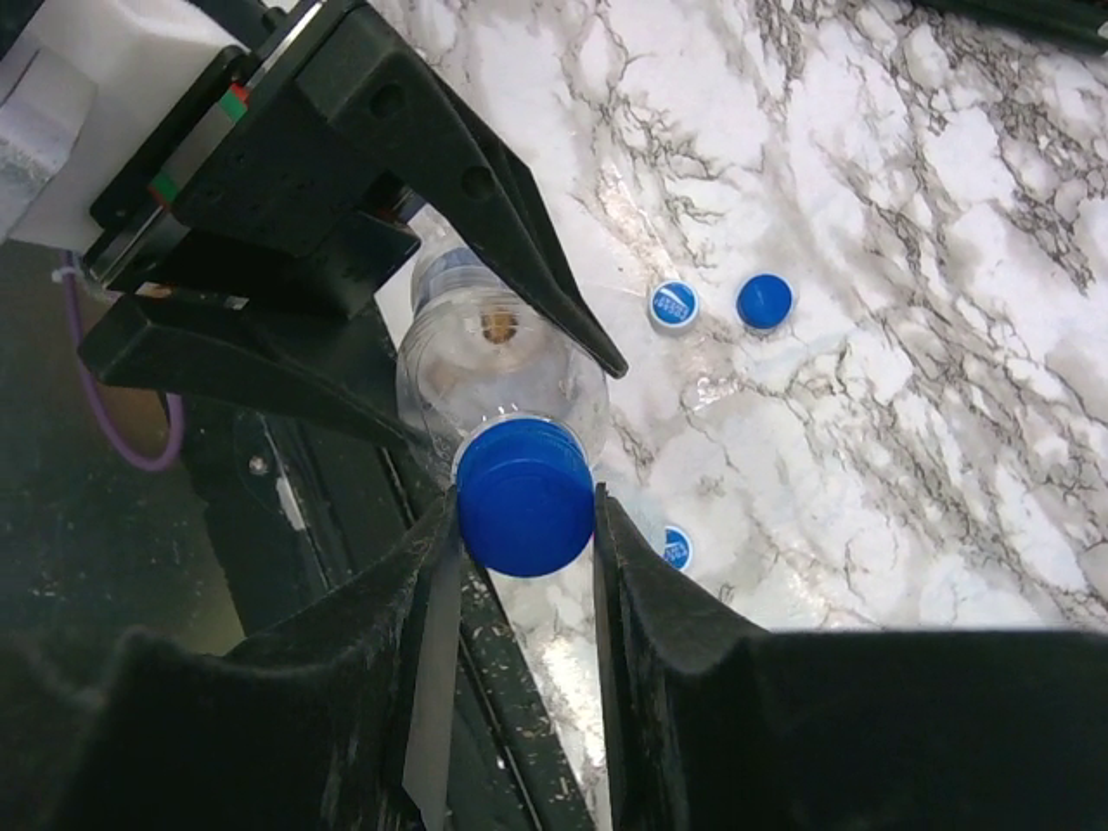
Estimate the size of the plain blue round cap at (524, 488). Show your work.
Actual size ≈ 3.4 cm
Edge pixels: (524, 419), (524, 575)
Apparent size = 575 − 419 = 156 px
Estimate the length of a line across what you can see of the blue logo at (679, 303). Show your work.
Actual size ≈ 2.6 cm
Edge pixels: (651, 303), (696, 303)
Apparent size = 696 − 651 = 45 px
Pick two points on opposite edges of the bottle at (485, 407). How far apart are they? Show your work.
Actual size ≈ 6.1 cm
Edge pixels: (399, 407), (606, 407)
Apparent size = 606 − 399 = 207 px
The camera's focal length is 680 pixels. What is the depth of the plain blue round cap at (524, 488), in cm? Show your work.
Distance from the camera = focal length × actual size / apparent size = 680 × 3.4 / 156 = 14.8 cm
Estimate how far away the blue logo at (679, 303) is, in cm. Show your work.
Distance from the camera = focal length × actual size / apparent size = 680 × 2.6 / 45 = 39.3 cm
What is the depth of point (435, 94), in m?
0.14
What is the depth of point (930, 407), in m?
0.38
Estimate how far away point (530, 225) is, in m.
0.20
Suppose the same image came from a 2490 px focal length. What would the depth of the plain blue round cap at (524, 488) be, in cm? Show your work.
Distance from the camera = focal length × actual size / apparent size = 2490 × 3.4 / 156 = 54.3 cm
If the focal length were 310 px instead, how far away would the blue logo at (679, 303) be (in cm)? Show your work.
Distance from the camera = focal length × actual size / apparent size = 310 × 2.6 / 45 = 17.9 cm
